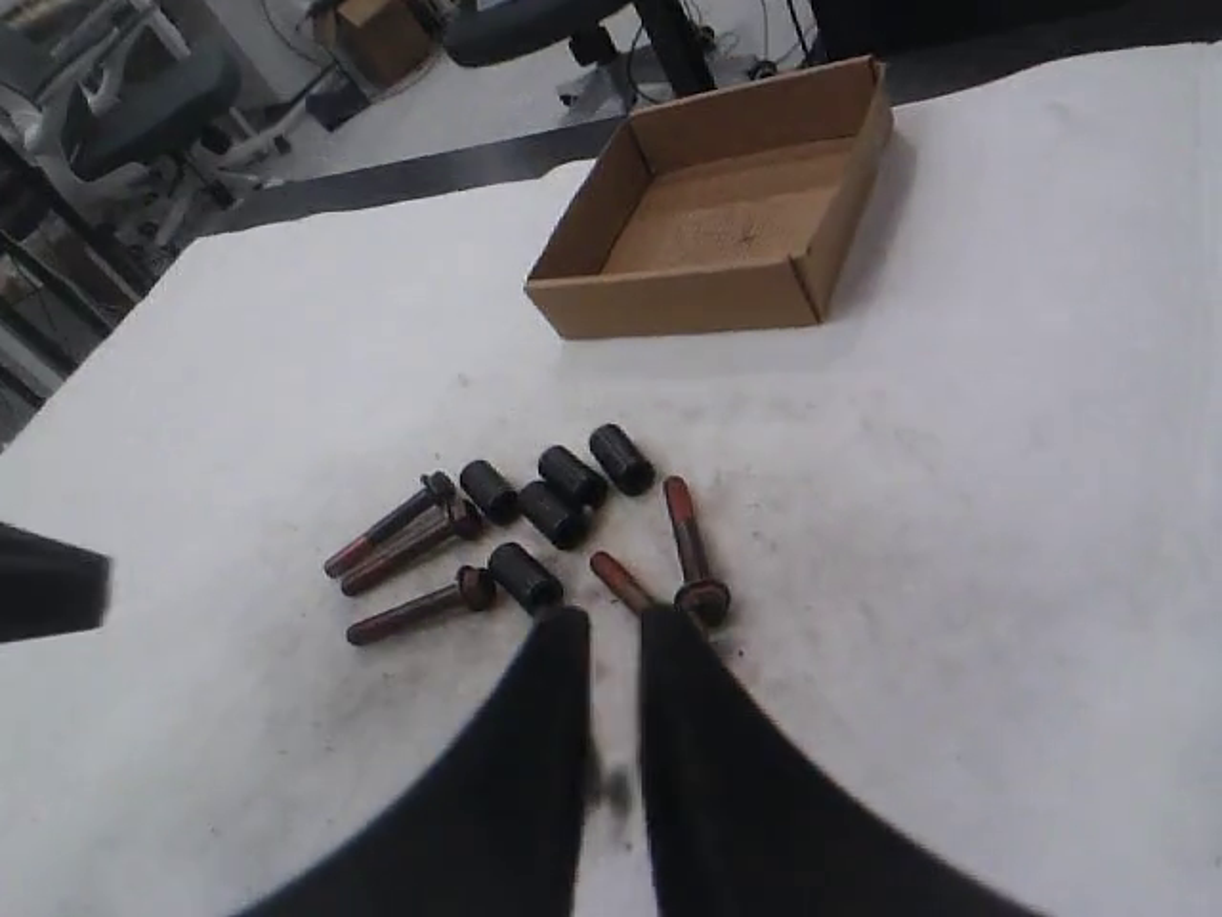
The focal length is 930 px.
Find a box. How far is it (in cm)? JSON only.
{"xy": [711, 220], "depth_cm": 50.4}
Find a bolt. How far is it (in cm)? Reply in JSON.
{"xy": [472, 591], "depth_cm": 37.9}
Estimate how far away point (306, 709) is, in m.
0.389
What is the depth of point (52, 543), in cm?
31.1
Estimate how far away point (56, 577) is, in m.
0.304
